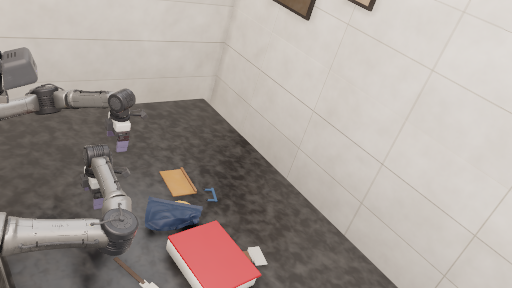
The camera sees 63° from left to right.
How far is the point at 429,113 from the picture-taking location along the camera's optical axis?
7.064 ft

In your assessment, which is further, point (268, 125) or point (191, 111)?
point (268, 125)

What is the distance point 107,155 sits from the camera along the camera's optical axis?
1363 millimetres

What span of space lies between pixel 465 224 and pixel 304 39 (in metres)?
1.467

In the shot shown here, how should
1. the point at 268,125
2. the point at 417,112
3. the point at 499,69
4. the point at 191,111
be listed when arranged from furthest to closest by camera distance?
1. the point at 268,125
2. the point at 191,111
3. the point at 417,112
4. the point at 499,69

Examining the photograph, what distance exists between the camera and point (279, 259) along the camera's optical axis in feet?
5.347

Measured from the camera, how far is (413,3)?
2141 millimetres

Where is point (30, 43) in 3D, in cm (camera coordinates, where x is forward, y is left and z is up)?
(253.4, 137.0, 61.0)

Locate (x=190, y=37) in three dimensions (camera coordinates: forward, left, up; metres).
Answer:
(3.194, 0.501, 0.815)

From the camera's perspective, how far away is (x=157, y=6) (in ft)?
9.475

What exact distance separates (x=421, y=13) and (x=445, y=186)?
0.890 metres

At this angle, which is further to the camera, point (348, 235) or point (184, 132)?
point (348, 235)

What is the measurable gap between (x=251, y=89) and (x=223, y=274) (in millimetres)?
2021

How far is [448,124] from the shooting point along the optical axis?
82.08 inches

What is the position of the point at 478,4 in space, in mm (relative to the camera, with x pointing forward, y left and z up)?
(1905, -1016, 637)

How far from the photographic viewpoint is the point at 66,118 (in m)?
2.018

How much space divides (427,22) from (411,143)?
2.061ft

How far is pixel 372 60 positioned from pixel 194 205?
52.61 inches

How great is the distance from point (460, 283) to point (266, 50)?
1927 mm

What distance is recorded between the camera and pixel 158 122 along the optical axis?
7.277ft

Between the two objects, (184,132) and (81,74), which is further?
(81,74)

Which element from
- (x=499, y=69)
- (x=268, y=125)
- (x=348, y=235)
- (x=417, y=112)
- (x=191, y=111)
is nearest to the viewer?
(x=499, y=69)

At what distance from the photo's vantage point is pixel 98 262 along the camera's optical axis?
139.0 cm
